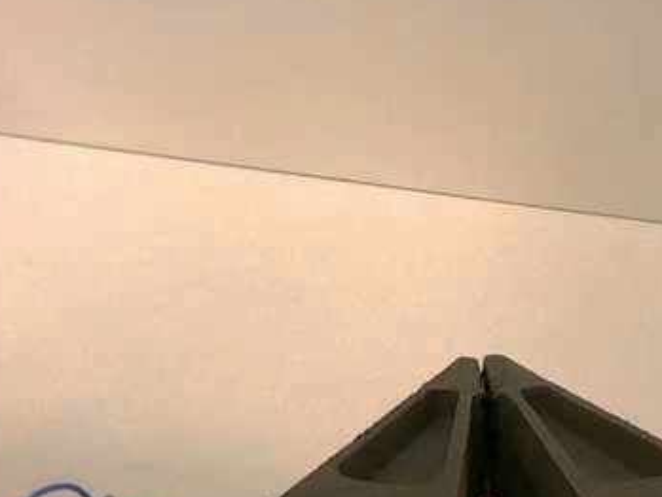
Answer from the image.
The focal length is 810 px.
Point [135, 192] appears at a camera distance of 0.755 m.
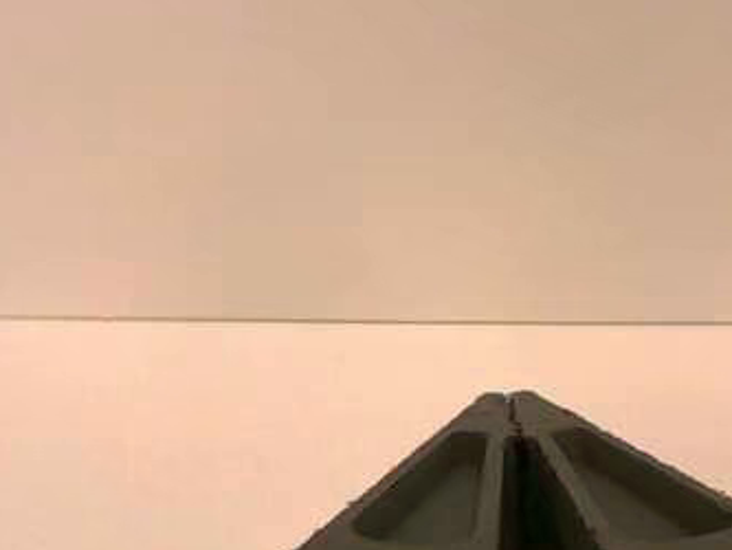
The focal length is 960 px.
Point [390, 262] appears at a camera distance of 0.687 m.
